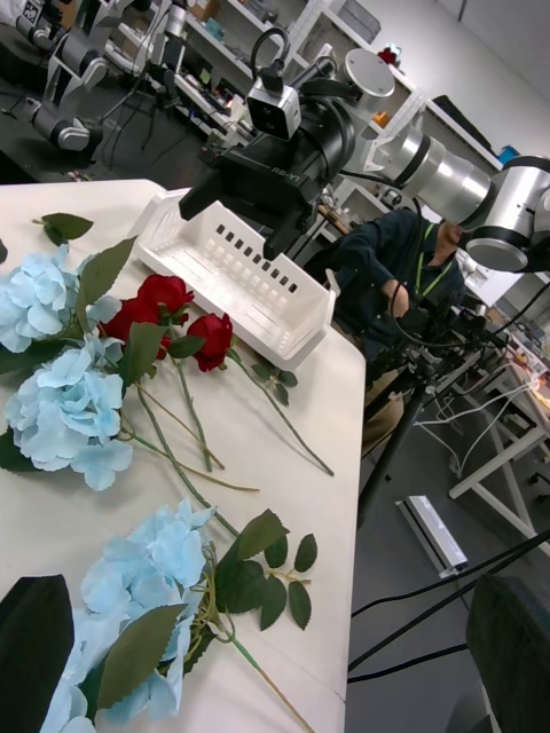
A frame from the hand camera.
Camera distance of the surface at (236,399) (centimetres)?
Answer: 68 cm
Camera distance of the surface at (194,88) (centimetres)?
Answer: 315 cm
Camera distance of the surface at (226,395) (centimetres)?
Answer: 67 cm
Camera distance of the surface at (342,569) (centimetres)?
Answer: 55 cm
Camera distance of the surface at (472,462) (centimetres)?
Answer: 342 cm
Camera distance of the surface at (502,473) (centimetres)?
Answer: 355 cm
